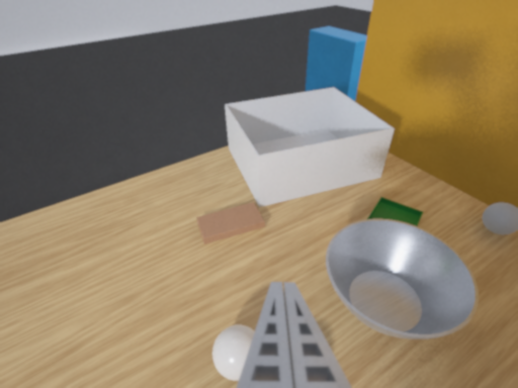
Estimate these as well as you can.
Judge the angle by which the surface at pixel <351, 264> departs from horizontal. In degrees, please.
58

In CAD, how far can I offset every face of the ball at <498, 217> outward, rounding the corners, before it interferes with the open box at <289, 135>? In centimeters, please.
14.1

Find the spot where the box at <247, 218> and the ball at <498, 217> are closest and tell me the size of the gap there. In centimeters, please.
27.5

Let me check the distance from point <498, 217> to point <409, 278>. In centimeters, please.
14.7

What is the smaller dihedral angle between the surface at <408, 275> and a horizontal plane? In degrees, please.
57

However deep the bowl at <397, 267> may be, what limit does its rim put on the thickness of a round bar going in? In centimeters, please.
12.6

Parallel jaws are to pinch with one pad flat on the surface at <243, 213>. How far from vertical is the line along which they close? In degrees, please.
0

